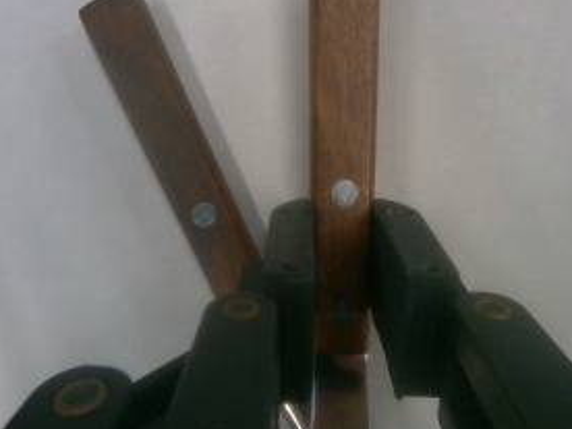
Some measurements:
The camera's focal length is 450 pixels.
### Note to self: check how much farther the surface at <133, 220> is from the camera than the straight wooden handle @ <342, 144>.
1.4 in.

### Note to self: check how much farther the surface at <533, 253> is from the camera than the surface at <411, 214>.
1.1 in.

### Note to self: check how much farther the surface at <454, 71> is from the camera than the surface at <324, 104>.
1.3 in.

